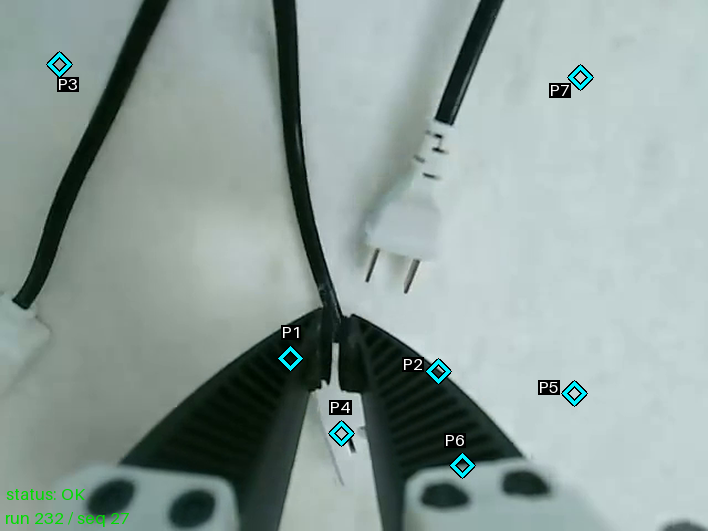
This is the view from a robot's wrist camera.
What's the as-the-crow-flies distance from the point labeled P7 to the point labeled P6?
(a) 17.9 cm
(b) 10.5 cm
b
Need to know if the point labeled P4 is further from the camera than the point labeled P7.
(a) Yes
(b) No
a
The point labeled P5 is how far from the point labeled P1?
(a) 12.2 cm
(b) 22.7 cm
a
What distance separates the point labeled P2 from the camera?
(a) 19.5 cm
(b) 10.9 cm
b
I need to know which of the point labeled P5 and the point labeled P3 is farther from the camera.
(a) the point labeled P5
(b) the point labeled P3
a
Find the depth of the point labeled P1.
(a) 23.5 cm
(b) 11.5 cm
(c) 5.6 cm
b
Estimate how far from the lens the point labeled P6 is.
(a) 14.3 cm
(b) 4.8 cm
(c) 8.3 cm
c
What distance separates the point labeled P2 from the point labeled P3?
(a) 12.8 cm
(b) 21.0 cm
a
